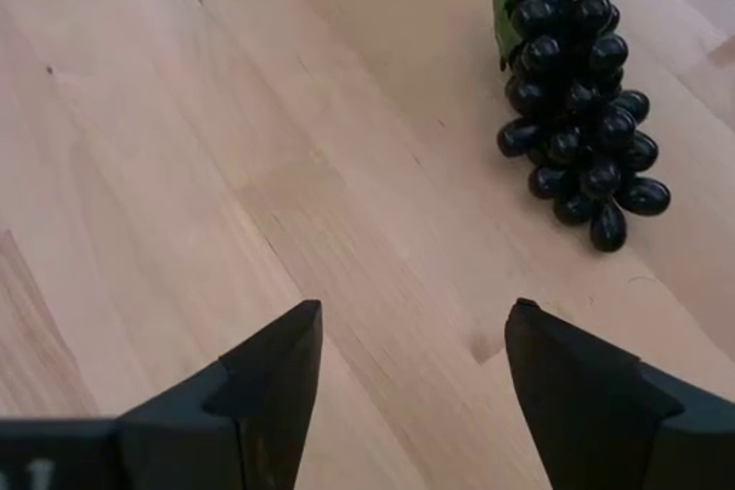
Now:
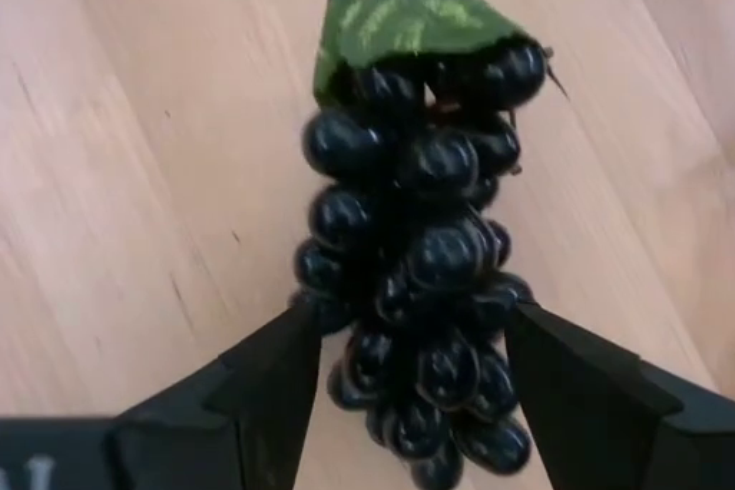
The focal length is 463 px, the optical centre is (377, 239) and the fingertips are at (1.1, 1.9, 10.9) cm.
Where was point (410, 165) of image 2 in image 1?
[578, 12]
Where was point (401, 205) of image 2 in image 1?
[572, 32]
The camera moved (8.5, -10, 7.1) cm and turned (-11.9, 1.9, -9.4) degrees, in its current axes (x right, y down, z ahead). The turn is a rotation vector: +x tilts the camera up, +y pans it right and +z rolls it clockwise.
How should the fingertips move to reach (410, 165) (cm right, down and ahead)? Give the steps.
Match in image 1: (578, 12)
Lens distortion: small
With the camera's turn undone = (578, 12) rotated by (11.9, -1.9, 9.4) degrees = (631, -76)
Disparity in y = -76 − 165 = -241 px
Pixels from centre = -76 − 239 = -315 px
Depth = (focal length × move down − pixels from centre × move ahead) / disparity = (463 × (-10) − (-315) × 7.1) / (-241) = (-4630 − (-2236.5)) / (-241) = -2393.5 / (-241) = 9.9 cm
Right of the camera = (x − centre x) × depth / focal length = (410 − 377) × 9.9 / 463 = 0.7 cm
Down from the camera = (y − centre y) × depth / focal length = (165 − 239) × 9.9 / 463 = -1.6 cm
From the fingertips = (right, down, depth) − fingertips = (0.7, -1.6, 9.9) − (1.1, 1.9, 10.9) = (-0.4, -3.5, -1.0) cm
Is that point where the fingertips would close? no
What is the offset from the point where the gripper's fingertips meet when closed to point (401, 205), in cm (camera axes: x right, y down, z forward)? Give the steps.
Match in image 1: (572, 32)
Lens distortion: small
With the camera's turn undone = (572, 32) rotated by (11.9, -1.9, 9.4) degrees = (618, -53)
Disparity in y = -53 − 205 = -258 px
Pixels from centre = -53 − 239 = -292 px
Depth = (focal length × move down − pixels from centre × move ahead) / disparity = (463 × (-10) − (-292) × 7.1) / (-258) = (-4630 − (-2073.2)) / (-258) = -2556.8 / (-258) = 9.9 cm
Right of the camera = (x − centre x) × depth / focal length = (401 − 377) × 9.9 / 463 = 0.5 cm
Down from the camera = (y − centre y) × depth / focal length = (205 − 239) × 9.9 / 463 = -0.7 cm
From the fingertips = (right, down, depth) − fingertips = (0.5, -0.7, 9.9) − (1.1, 1.9, 10.9) = (-0.6, -2.6, -1.0) cm
Is that point where the fingertips would close? no
